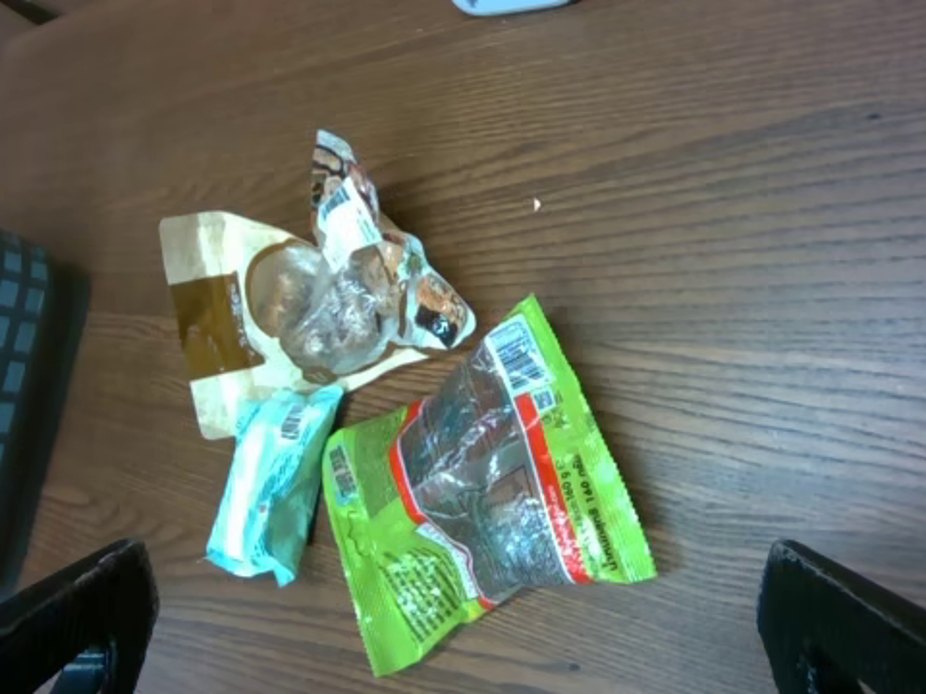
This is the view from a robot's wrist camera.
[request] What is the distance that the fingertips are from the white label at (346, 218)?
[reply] 31.1cm
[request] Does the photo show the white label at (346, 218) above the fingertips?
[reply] yes
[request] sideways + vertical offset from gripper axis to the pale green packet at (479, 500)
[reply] right: 1.2cm, down: 12.7cm
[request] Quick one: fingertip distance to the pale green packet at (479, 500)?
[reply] 21.8cm
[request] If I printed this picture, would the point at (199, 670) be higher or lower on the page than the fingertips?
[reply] lower
